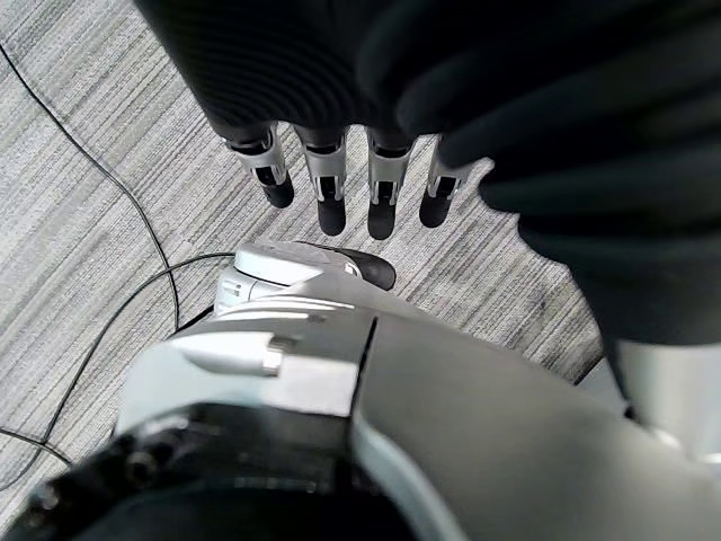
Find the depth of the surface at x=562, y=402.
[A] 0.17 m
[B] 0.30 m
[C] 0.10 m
C
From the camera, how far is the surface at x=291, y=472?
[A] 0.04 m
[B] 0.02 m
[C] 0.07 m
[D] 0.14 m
C
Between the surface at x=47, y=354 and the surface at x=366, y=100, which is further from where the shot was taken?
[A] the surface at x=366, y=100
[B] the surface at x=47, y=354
B
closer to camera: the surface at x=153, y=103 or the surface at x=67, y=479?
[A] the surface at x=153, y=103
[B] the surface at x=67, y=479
B
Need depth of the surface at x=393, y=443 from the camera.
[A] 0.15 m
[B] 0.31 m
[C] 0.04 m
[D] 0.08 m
D
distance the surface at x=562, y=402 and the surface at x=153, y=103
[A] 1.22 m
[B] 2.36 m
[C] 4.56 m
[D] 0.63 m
D
